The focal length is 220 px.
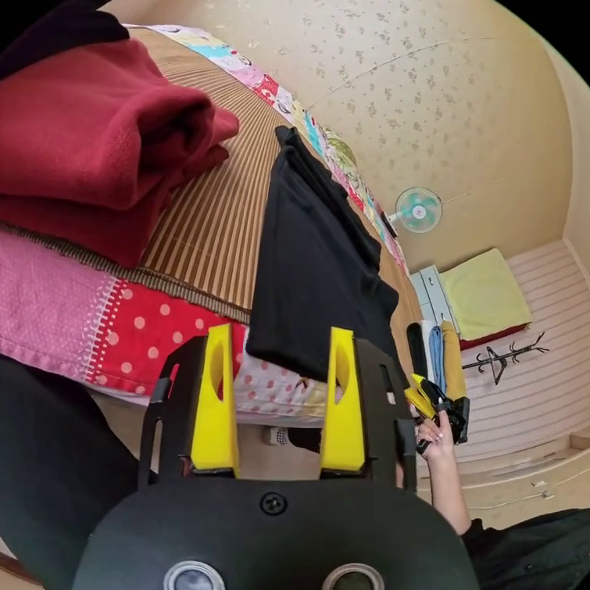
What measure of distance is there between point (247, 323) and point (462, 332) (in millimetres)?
2817

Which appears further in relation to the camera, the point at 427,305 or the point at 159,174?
the point at 427,305

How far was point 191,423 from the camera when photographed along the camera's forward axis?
63 millimetres

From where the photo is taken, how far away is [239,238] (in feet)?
0.820

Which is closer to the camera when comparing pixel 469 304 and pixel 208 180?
pixel 208 180

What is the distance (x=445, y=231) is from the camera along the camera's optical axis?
216.5 cm

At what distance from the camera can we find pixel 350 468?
0.054m

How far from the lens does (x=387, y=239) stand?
1.443 m

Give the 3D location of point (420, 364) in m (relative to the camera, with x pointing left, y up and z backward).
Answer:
(-0.531, -0.273, -0.816)

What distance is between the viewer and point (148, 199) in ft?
0.425

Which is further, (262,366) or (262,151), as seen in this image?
(262,151)

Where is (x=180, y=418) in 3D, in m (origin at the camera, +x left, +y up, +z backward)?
(0.042, -0.043, -0.065)

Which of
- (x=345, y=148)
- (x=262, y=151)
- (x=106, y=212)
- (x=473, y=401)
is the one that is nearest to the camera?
(x=106, y=212)

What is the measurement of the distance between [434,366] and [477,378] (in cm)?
216.3

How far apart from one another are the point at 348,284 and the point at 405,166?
1.817 metres

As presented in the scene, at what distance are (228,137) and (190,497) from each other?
1.036 feet

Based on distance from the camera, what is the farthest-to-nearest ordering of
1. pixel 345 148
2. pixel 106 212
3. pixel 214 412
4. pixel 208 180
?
pixel 345 148
pixel 208 180
pixel 106 212
pixel 214 412

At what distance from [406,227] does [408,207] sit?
6.88 inches

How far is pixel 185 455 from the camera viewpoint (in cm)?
5.3

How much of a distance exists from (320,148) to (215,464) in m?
1.302

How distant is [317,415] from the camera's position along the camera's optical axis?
0.291 metres

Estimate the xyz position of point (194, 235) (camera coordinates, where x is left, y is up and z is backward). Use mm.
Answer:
(97, 61, -202)

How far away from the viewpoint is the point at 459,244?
2.278 meters
